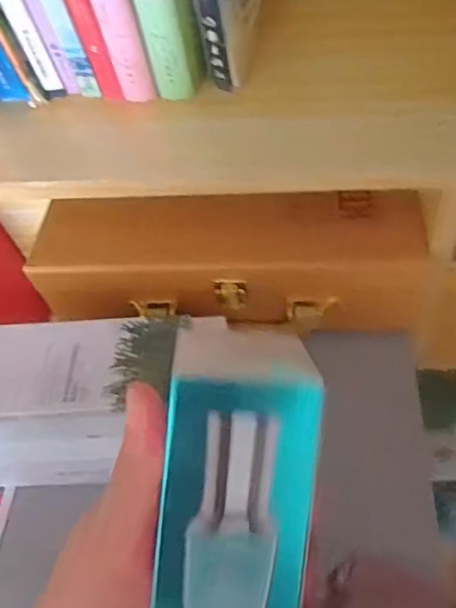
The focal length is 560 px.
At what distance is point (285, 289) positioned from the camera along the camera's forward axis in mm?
405

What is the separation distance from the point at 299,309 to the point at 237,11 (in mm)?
206

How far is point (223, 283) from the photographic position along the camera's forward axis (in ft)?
1.303

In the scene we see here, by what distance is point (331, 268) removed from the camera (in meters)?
0.397

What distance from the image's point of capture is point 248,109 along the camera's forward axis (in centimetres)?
34.2

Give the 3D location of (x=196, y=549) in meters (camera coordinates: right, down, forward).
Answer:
(-0.008, 0.072, 0.189)

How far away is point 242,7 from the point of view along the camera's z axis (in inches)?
12.84

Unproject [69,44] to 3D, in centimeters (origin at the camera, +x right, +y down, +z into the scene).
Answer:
(-9.6, -15.7, 32.8)

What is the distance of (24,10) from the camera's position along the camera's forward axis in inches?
12.41

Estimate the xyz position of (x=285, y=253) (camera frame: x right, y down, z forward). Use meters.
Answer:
(0.041, -0.037, 0.395)

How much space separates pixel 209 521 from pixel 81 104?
0.280m

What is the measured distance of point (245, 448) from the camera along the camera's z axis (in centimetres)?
18.3

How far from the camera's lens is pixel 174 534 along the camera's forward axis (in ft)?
0.615

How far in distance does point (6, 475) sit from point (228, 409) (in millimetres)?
294

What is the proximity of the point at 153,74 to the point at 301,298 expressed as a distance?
0.184 m

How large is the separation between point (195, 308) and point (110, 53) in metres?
0.187

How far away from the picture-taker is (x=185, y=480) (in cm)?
18.3
